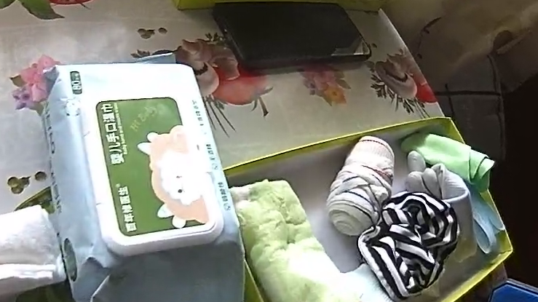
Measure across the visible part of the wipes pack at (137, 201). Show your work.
Physical size ≈ 10.0 cm
Endpoints: (54, 217), (226, 184)
Size in the image = √((226 - 54)² + (217 - 184)²) = 175 px
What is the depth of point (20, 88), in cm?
29.0
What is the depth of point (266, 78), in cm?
37.6
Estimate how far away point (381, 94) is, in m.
0.429
